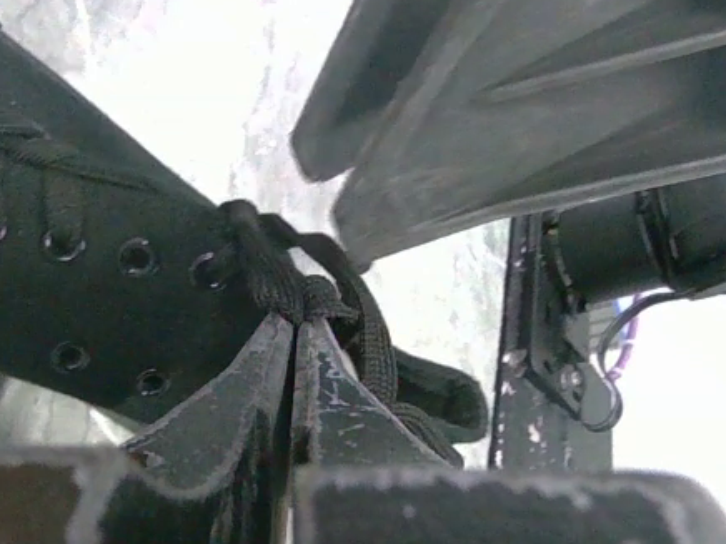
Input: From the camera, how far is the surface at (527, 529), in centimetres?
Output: 3 centimetres
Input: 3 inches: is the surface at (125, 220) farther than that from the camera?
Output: Yep
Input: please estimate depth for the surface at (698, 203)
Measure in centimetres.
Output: 39 centimetres
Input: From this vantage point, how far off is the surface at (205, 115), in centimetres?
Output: 27 centimetres
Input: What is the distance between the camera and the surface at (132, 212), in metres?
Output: 0.16 metres
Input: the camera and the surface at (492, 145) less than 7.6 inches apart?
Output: Yep
